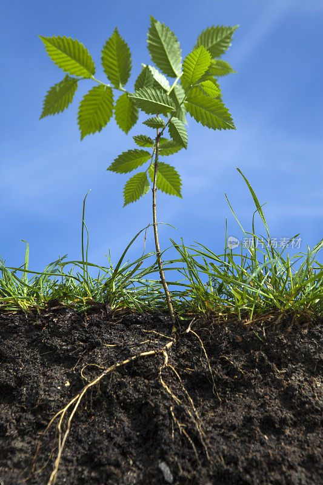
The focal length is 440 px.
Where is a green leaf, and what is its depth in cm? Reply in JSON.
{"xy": [164, 48], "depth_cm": 46.3}
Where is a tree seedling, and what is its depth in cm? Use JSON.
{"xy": [146, 99], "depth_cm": 44.8}
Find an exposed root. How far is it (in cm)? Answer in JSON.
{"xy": [185, 407], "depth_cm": 40.6}
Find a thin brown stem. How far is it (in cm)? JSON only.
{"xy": [156, 232], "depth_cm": 51.1}
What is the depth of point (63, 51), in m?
0.45
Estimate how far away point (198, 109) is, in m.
0.47
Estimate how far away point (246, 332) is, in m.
0.46
